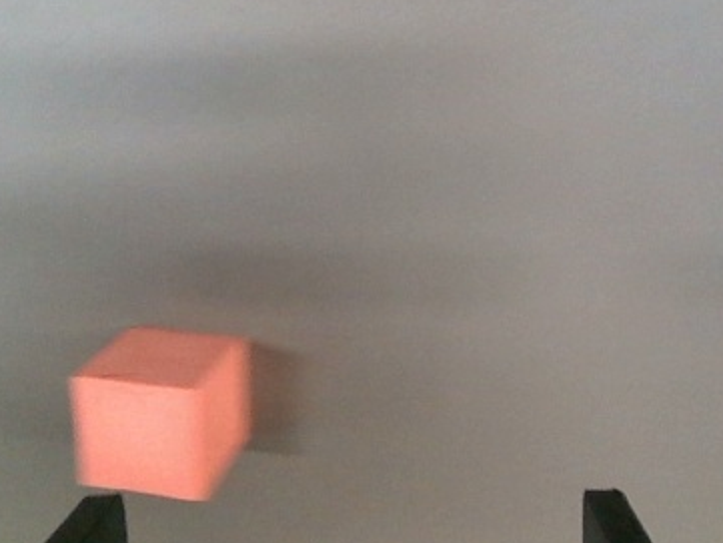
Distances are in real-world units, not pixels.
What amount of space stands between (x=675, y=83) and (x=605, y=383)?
0.150 m

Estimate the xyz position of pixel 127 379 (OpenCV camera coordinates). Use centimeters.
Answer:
(-11.0, 5.1, 37.7)

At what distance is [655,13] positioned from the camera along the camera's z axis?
0.317m

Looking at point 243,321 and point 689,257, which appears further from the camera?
point 243,321

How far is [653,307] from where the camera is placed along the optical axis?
364 mm

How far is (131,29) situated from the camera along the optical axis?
36.9 centimetres

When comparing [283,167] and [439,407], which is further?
[439,407]

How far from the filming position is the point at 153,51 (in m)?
0.371

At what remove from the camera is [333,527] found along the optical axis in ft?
1.477

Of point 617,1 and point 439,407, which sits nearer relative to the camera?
point 617,1

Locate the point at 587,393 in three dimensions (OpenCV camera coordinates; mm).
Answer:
(114, 61, 387)

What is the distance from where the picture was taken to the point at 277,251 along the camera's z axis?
1.299 feet

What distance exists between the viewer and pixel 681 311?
1.184ft

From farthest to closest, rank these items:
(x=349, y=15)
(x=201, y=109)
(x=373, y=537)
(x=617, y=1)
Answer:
(x=373, y=537) > (x=201, y=109) > (x=349, y=15) > (x=617, y=1)

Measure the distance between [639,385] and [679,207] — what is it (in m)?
0.093

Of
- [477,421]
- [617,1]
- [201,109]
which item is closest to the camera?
[617,1]

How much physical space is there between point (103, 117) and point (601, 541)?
0.330 metres

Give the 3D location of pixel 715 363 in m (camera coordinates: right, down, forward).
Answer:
(0.171, 0.044, 0.367)

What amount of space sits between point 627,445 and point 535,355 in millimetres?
68

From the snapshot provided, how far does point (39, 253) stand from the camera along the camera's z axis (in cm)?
42.4

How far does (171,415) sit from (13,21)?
0.678 feet

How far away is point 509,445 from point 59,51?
0.989 ft

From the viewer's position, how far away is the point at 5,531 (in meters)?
0.501
